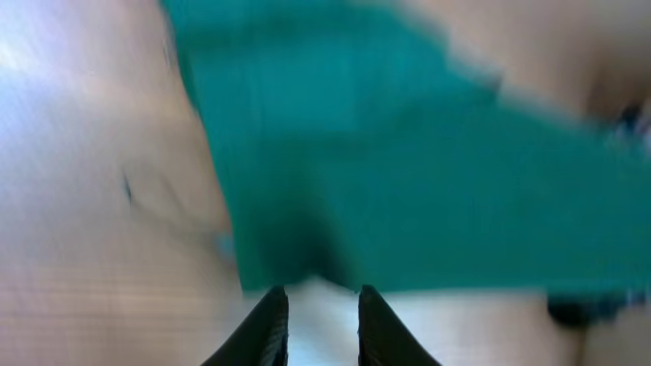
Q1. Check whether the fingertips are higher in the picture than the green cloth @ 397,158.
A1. No.

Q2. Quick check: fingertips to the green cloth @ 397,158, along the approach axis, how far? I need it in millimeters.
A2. About 240 mm, forward only.

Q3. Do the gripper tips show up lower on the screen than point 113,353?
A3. No.

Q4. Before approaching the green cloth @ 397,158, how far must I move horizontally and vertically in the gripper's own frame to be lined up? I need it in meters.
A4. Go 0.072 m right and 0.051 m down.

